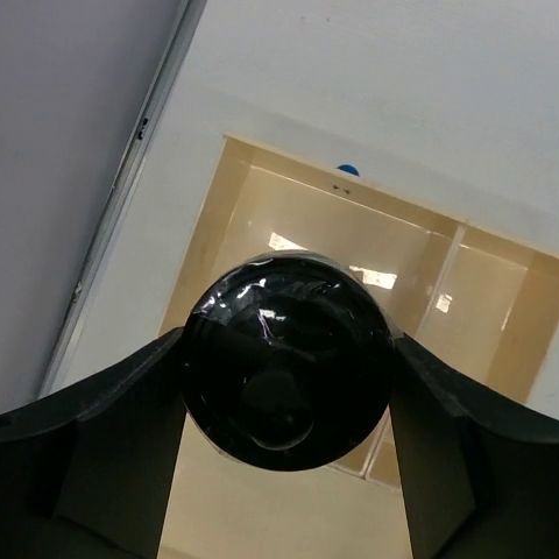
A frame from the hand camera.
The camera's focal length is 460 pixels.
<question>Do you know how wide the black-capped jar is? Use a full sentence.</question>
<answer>To fit around the black-capped jar, the fingers should spread 5.7 centimetres.</answer>
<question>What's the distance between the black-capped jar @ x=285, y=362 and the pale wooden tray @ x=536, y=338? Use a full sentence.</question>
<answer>The direct distance between the black-capped jar and the pale wooden tray works out to 22.3 centimetres.</answer>
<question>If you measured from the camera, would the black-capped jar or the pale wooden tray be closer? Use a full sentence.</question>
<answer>The black-capped jar and the pale wooden tray differ in depth, and the closer of them is the black-capped jar.</answer>
